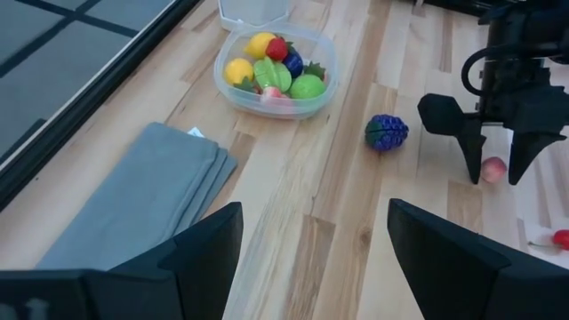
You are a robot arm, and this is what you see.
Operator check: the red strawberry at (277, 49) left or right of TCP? left
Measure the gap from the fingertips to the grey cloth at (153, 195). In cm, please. about 27.8 centimetres
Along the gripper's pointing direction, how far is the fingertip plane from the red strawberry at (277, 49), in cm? about 34.8 centimetres
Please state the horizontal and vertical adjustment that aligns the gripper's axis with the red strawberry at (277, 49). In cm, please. left: 2.5 centimetres / up: 6.8 centimetres
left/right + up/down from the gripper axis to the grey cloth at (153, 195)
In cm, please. left: 16.6 centimetres / down: 9.3 centimetres
